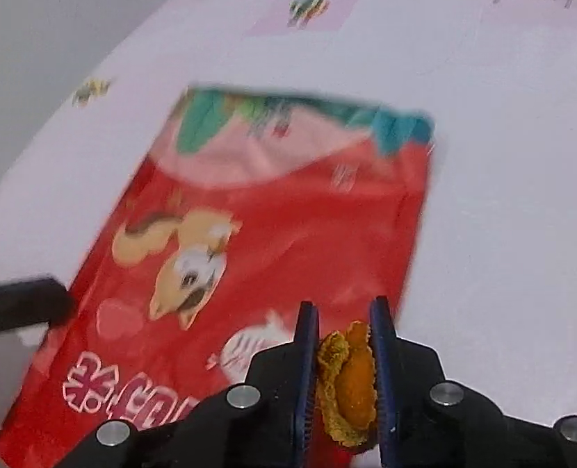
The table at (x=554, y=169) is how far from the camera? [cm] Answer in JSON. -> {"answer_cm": 15.3}
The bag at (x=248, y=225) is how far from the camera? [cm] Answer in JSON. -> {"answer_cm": 16.8}
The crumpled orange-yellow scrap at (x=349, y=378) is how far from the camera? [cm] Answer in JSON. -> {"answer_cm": 10.8}
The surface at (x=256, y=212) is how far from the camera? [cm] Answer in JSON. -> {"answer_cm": 16.9}
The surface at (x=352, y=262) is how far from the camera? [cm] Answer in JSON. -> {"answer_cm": 14.7}
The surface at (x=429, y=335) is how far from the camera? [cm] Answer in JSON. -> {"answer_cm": 13.7}
